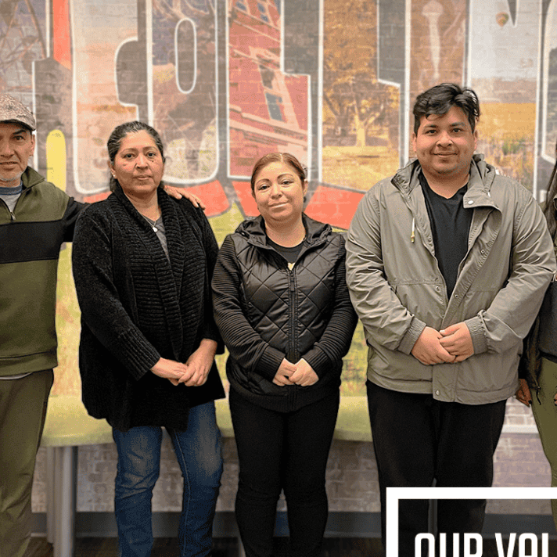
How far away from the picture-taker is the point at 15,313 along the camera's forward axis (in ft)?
8.11

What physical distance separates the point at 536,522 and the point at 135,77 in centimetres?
288

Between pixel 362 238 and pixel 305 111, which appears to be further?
pixel 305 111

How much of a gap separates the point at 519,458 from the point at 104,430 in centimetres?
198

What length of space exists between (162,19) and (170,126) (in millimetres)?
488

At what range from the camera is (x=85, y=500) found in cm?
336

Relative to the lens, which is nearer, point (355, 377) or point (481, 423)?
point (481, 423)

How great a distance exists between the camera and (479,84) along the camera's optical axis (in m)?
3.29

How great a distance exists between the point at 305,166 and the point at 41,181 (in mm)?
1230

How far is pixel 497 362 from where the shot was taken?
2277mm

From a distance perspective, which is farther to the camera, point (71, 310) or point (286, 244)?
point (71, 310)

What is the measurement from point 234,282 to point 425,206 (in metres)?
0.71

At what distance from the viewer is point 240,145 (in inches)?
130

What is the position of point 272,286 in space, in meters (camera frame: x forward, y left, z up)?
(2.39, 0.02, -0.03)

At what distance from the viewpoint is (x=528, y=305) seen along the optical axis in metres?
2.24

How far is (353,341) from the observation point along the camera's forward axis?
3.42 metres

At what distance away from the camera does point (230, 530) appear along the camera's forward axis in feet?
10.8

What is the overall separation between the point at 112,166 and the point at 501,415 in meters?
1.64

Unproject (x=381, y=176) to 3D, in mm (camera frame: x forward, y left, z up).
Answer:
(3322, -490, 484)

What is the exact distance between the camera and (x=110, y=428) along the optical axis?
2886mm

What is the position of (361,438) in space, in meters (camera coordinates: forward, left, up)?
(2.91, -0.35, -0.68)
